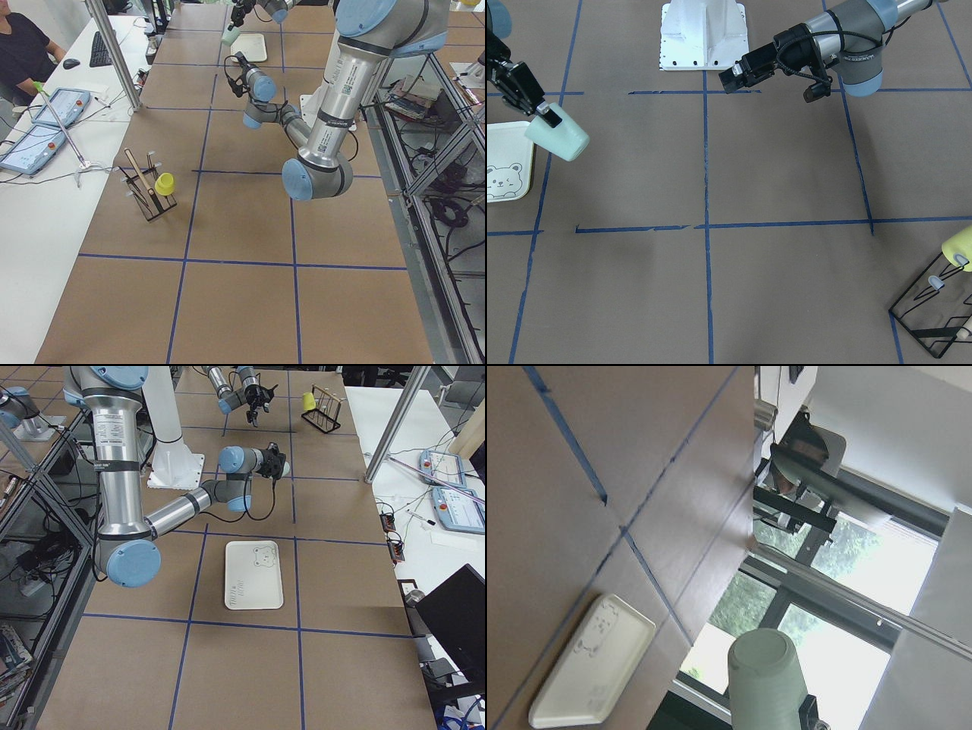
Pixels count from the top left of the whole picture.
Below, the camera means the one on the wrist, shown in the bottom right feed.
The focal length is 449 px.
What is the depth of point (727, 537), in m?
1.19
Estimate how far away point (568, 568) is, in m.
0.56
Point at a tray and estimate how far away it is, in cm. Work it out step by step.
Position in the image: (590, 673)
Endpoints: (558, 727), (632, 607)
Span in the image = sqrt((632 - 558)^2 + (727 - 607)^2) = 141 px
Actual span: about 23.0 cm
Distance = focal length * actual span / span in the image = 449 * 23.0 / 141 = 73.2 cm
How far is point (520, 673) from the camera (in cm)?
57.5
